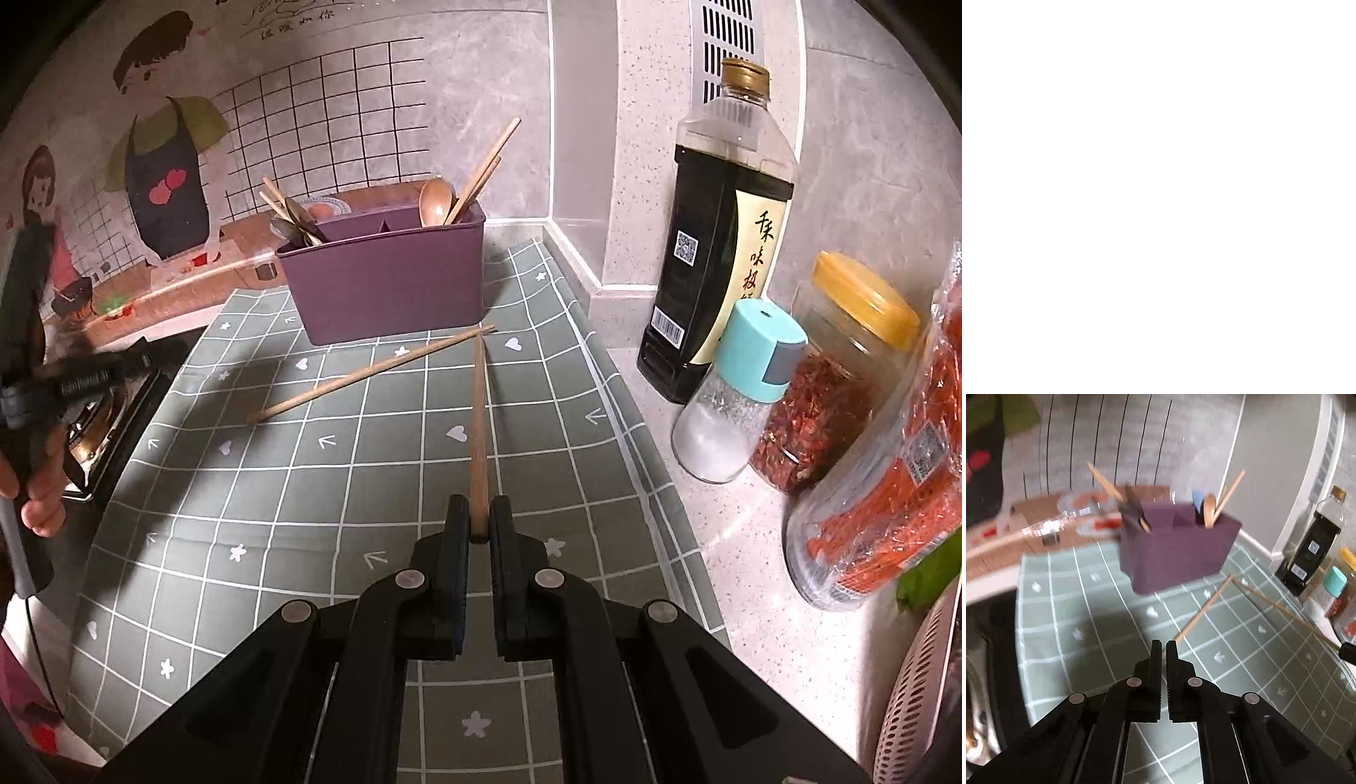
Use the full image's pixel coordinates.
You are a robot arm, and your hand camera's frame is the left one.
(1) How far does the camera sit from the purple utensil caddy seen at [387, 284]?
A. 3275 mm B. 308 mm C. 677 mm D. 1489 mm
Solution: B
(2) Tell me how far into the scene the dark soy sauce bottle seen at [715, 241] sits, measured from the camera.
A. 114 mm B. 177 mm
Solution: B
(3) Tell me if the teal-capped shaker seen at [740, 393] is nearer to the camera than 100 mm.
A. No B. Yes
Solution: A
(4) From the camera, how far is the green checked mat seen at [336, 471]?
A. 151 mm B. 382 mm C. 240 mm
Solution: C
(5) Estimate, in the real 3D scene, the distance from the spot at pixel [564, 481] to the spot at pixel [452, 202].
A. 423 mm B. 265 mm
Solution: B
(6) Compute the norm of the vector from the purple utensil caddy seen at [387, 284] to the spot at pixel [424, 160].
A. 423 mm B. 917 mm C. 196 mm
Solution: C
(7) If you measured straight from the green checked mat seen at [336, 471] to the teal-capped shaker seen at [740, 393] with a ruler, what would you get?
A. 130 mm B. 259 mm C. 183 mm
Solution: B
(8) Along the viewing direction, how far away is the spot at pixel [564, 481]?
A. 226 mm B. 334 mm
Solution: A
